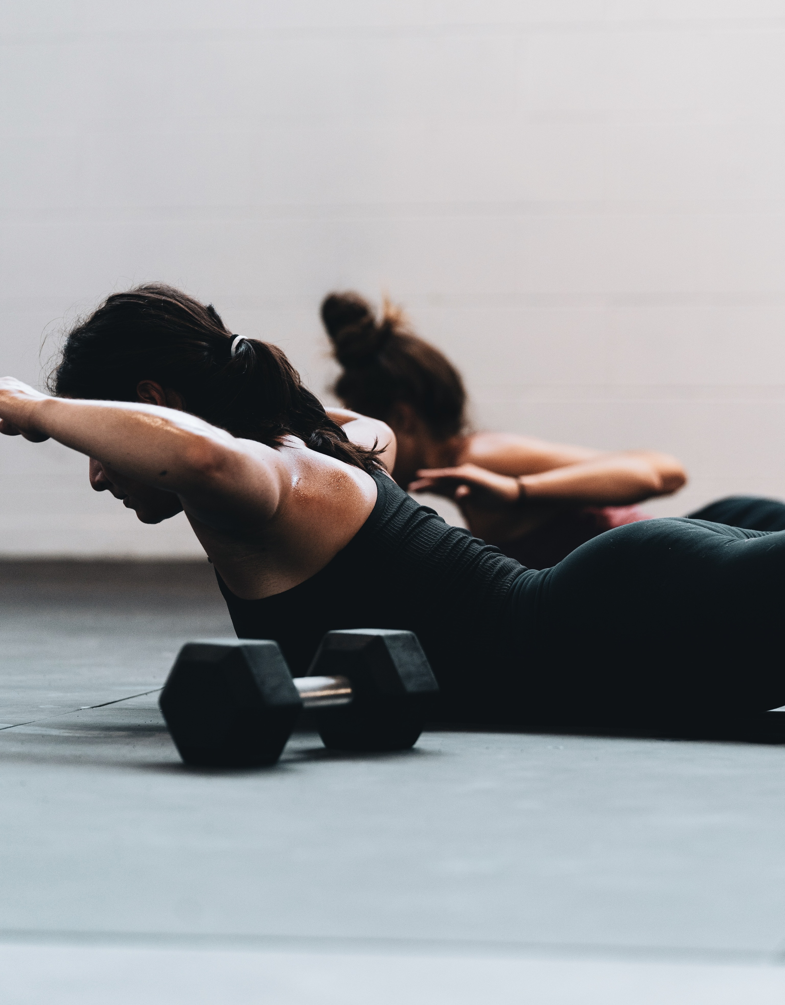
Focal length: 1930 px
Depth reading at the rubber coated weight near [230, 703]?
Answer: 1.71 m
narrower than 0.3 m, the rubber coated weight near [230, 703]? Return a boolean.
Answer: true
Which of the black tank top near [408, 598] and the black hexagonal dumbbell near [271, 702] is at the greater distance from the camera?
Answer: the black tank top
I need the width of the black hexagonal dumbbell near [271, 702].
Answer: 0.10 m
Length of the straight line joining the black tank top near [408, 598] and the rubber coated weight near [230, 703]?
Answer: 0.33 m
